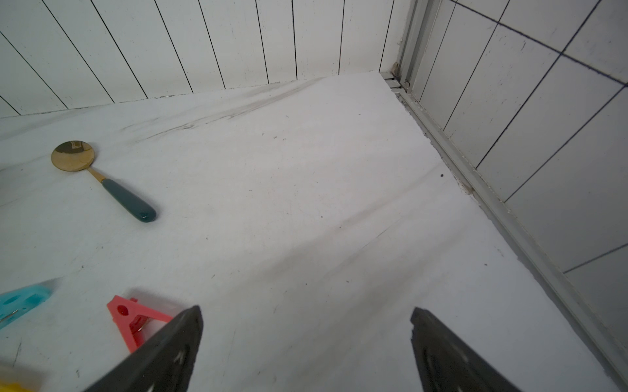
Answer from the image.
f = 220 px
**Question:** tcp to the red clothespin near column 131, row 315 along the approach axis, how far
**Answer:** 4.0 cm

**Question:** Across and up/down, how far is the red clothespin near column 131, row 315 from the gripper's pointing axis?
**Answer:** 12.5 cm to the left / 5.1 cm down

